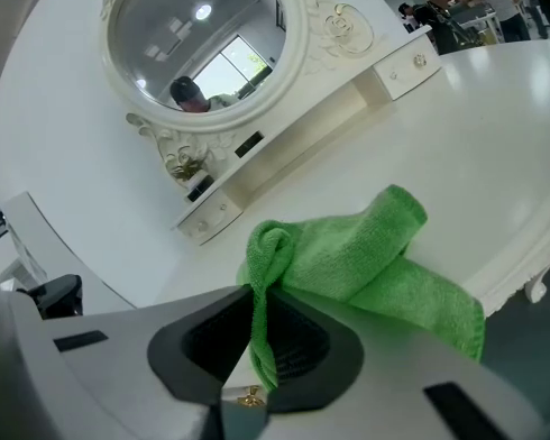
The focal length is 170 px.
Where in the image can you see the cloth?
(374,256)

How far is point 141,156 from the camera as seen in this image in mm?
432

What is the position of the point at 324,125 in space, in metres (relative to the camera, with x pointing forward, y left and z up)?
(0.356, -0.122, 0.222)

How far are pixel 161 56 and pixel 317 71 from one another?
47.7 centimetres

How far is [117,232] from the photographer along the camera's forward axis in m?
0.602

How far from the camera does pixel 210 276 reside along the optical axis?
258mm

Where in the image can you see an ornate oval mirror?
(194, 21)

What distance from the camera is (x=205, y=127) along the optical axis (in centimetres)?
35.2

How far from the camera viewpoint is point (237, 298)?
9.1 cm

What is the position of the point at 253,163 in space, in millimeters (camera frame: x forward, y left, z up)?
(409, 55, 143)

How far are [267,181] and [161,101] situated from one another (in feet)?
1.224

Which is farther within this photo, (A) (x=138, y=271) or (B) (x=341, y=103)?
(A) (x=138, y=271)

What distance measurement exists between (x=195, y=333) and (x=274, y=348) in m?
0.067

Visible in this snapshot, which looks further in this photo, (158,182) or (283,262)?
(158,182)

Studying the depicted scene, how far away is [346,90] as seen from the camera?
12.23 inches

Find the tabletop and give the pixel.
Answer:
(487, 146)

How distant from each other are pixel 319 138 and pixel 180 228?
410mm

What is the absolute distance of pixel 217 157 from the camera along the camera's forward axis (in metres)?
0.405

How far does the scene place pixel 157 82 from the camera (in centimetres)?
32.3

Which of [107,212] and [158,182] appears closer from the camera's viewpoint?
[158,182]
